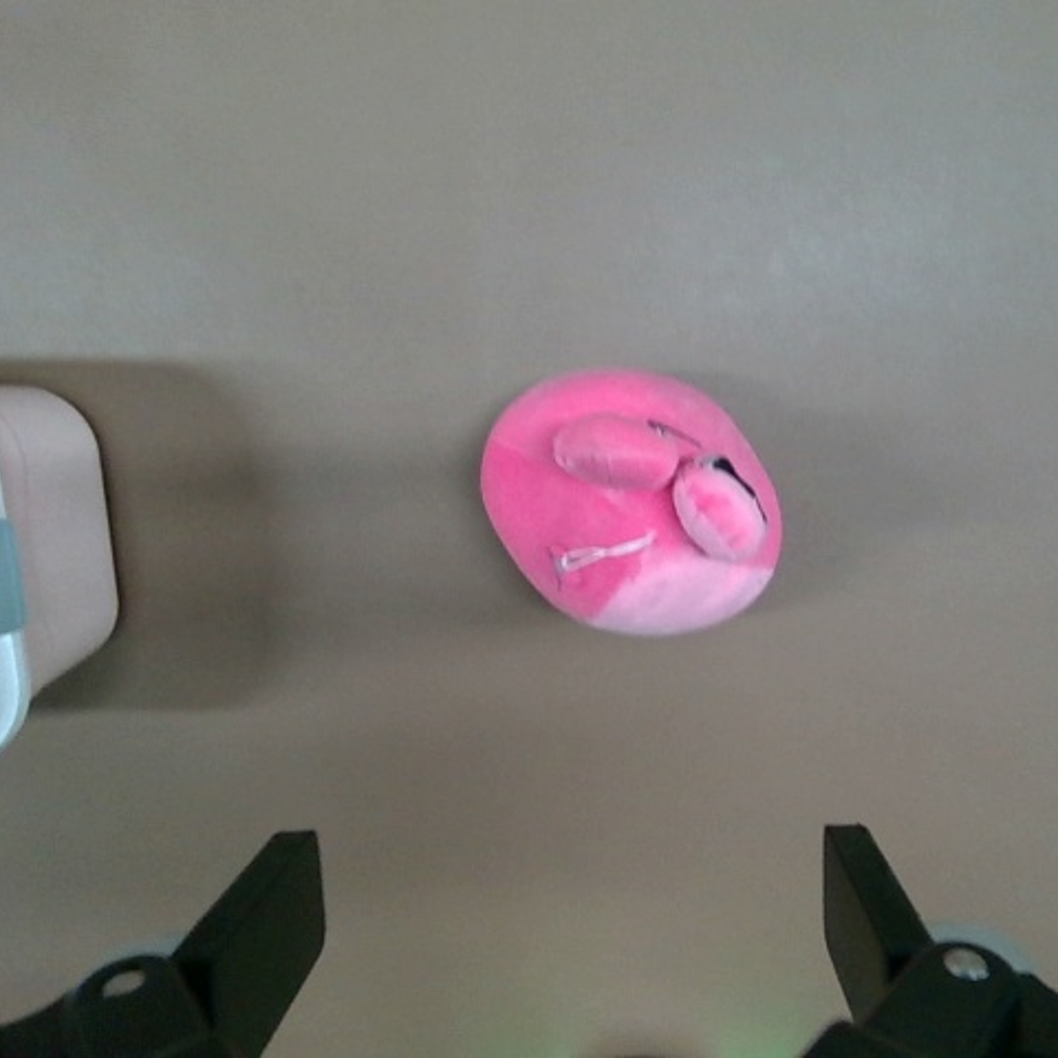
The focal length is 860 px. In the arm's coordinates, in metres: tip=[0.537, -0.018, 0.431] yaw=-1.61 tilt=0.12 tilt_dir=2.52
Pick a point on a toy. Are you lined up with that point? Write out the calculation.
Toy: pixel (629, 503)
Going straight down, the gripper lands at: (639, 532)
Gap right in the image ≈ -0.006 m
Gap up in the image ≈ 0.015 m
Image right, in the arm's axes = (cos(yaw), sin(yaw)) = (cos(-1.61), sin(-1.61)) = (-0.039, -0.999)
Image up, in the arm's axes = (-sin(yaw), cos(yaw)) = (0.999, -0.039)
Move = gap right × image right + gap up × image up = -0.006 × (-0.039, -0.999) + 0.015 × (0.999, -0.039) = (0.015, 0.005) m
Goal = tip + move = (0.537, -0.018) + (0.015, 0.005) = (0.552, -0.013) m
Length of the move = √(0.015² + 0.005²) = 0.016 m
Lined up (within 0.02 m)? 0.016 < 0.02, so yes
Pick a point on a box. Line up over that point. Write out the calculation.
Box: pixel (7, 574)
Going straight down, the gripper lands at: (639, 532)
Gap right in the image ≈ -0.309 m
Gap up in the image ≈ -0.013 m
Image right, in the arm's axes = (cos(yaw), sin(yaw)) = (cos(-1.61), sin(-1.61)) = (-0.039, -0.999)
Image up, in the arm's axes = (-sin(yaw), cos(yaw)) = (0.999, -0.039)
Move = gap right × image right + gap up × image up = -0.309 × (-0.039, -0.999) + (-0.013) × (0.999, -0.039) = (-0.001, 0.309) m
Goal = tip + move = (0.537, -0.018) + (-0.001, 0.309) = (0.536, 0.291) m
Length of the move = √((-0.001)² + 0.309²) = 0.309 m
Lined up already (within 0.02 m)? 0.309 ≥ 0.02, so no
